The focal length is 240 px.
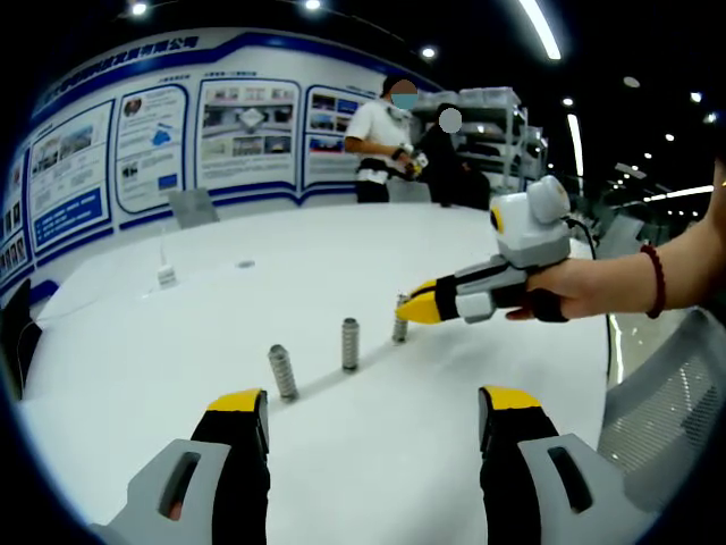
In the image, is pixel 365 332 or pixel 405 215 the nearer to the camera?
pixel 365 332

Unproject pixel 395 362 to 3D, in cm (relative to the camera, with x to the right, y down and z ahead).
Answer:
(2.7, 8.7, 23.6)

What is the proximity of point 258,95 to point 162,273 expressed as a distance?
2074 mm

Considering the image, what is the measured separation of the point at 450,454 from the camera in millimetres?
139

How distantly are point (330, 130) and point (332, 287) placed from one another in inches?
91.30

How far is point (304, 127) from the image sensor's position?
6.298ft

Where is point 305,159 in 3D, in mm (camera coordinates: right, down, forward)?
(-617, -1157, 2082)

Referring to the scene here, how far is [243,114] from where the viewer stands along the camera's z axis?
4.909 feet

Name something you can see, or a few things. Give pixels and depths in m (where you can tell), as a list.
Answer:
- springs (349, 344): 0.207 m
- mesh chair (669, 410)

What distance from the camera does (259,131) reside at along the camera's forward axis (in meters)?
1.668

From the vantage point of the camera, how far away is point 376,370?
0.226 meters

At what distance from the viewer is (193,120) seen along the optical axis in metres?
1.237

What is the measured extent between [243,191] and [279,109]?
2.733 feet

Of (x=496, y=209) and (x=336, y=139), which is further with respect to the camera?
(x=336, y=139)

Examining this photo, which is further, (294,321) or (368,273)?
(368,273)

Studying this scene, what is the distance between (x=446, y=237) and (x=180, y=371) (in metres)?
0.736

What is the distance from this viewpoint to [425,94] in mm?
2135

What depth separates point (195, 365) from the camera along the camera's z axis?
19.8 centimetres
